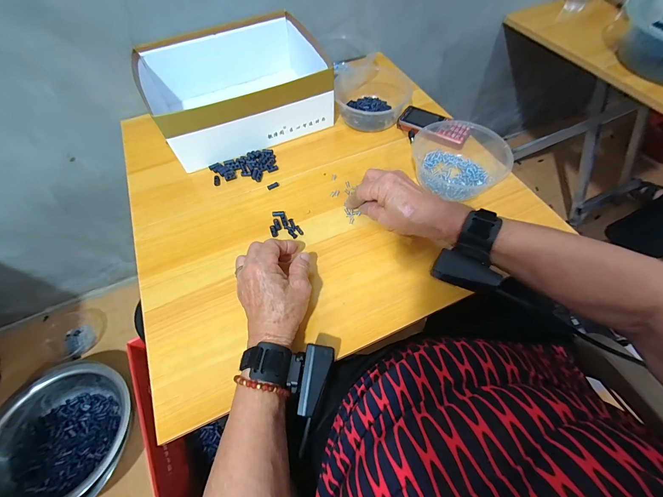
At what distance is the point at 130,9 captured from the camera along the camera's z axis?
486mm

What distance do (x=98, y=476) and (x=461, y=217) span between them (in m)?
0.90

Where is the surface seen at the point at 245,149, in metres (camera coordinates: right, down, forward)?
(-0.154, -0.176, 0.515)

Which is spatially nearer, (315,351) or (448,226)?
(315,351)

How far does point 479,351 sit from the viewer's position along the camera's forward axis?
304mm

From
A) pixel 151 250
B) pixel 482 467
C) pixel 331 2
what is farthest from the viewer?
pixel 331 2

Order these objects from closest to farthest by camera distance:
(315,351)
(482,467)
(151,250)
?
1. (482,467)
2. (315,351)
3. (151,250)

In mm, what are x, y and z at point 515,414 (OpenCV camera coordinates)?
(142, 128, 223)

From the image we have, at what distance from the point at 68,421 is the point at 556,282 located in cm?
105.9

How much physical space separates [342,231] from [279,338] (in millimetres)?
194

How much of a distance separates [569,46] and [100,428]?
1.51 m

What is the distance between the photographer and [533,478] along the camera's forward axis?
0.19 m

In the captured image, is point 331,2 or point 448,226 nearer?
point 448,226

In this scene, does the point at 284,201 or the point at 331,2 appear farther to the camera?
the point at 331,2

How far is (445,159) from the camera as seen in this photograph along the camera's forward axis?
50.1 centimetres

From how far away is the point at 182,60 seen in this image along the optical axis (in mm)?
561

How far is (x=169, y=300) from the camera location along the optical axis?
0.38 meters

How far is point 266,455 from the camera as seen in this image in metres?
0.26

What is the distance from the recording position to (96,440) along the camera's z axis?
0.70m

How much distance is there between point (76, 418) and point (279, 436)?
78.2cm

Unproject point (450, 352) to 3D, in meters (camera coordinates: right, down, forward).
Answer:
(0.128, 0.112, 0.310)

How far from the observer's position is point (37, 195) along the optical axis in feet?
2.09

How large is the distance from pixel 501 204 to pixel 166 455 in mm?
783
